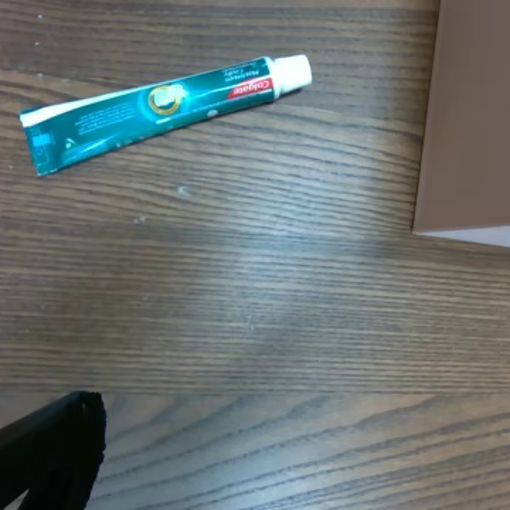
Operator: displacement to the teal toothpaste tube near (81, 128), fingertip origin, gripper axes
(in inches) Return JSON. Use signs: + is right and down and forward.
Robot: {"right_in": -4.6, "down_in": -1.2, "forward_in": 6.2}
